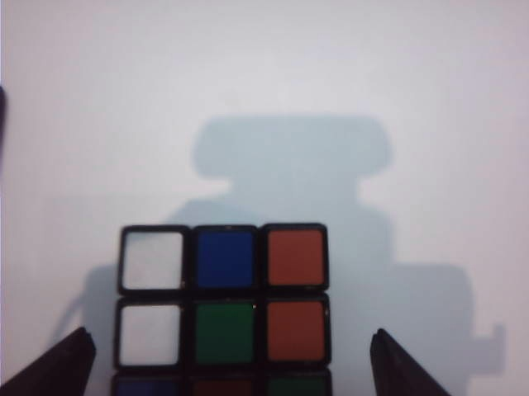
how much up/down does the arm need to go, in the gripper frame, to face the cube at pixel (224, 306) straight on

4 mm up in the wrist view.

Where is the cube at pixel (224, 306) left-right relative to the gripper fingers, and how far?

Maybe 3 mm left.

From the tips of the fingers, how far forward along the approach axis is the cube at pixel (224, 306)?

About 8 mm.

